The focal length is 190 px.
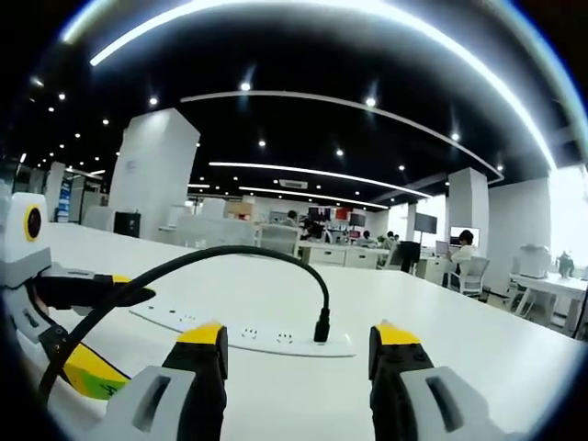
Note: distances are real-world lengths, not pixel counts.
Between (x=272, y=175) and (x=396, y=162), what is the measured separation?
3.092 m

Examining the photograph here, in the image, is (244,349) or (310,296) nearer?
(244,349)

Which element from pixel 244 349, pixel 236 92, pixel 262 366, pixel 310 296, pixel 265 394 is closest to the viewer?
pixel 265 394

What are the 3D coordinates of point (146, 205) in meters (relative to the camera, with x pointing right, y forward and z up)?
(-1.970, 1.989, 0.362)

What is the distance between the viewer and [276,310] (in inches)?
11.93

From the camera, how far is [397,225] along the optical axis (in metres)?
5.283

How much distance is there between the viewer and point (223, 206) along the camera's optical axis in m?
2.134

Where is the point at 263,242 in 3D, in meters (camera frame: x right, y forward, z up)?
(-0.350, 2.046, -0.099)

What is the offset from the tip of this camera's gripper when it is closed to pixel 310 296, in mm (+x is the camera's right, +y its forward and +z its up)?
(18, 274, -81)

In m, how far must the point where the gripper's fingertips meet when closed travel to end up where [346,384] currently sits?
0.095

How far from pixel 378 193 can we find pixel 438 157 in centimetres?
208.0

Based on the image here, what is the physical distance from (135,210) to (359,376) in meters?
2.918

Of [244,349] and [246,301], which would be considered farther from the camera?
[246,301]

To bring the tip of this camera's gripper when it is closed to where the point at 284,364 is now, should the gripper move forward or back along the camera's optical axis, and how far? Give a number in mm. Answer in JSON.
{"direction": "forward", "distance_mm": 39}

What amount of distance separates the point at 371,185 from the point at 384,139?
1711mm

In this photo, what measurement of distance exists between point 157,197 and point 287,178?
3265 millimetres

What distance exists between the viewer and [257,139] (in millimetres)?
3830

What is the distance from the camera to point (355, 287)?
1.669 ft

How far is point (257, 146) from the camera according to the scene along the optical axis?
412.2cm

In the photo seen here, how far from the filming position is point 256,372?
147mm

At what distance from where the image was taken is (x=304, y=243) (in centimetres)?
234.2

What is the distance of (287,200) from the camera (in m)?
5.241

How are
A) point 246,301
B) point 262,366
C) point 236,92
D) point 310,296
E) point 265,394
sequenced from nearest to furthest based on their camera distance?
point 265,394 < point 262,366 < point 246,301 < point 310,296 < point 236,92

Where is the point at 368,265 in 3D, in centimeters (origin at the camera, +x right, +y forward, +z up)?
(86.1, 217.9, -38.3)

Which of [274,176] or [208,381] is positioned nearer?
[208,381]

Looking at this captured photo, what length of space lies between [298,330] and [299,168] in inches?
179.20

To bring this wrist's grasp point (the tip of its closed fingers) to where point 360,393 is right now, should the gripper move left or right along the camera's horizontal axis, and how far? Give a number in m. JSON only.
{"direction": "right", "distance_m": 0.046}
